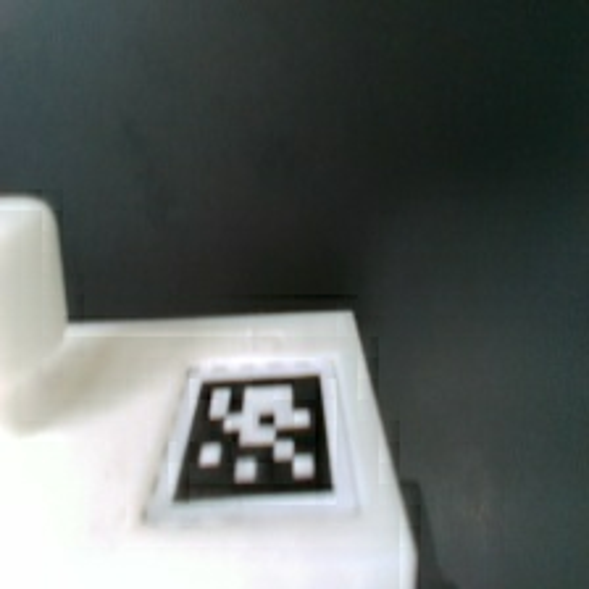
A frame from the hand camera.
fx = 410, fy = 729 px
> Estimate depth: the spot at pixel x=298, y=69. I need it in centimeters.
9.9 cm
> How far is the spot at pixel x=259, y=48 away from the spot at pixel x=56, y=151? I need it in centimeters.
5.2 cm
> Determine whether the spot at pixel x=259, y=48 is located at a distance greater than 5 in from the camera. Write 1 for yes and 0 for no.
0
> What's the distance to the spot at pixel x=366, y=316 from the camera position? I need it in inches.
4.3 in
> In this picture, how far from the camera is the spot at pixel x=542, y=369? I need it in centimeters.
11.0 cm
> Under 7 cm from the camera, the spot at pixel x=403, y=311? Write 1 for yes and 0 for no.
0
